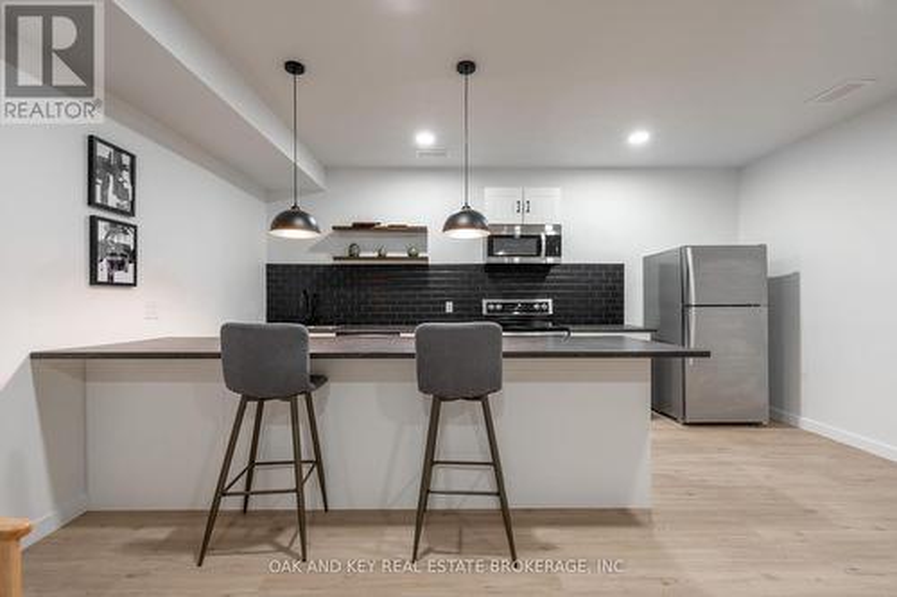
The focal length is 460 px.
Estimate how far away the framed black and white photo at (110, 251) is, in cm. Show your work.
Edge pixels: (113, 219), (113, 286)
Physical size: about 37.2 cm
Size in the image = 286 - 219 = 67 px
Depth = focal length * physical size / size in the image = 460 * 37.2 / 67 = 255.4 cm
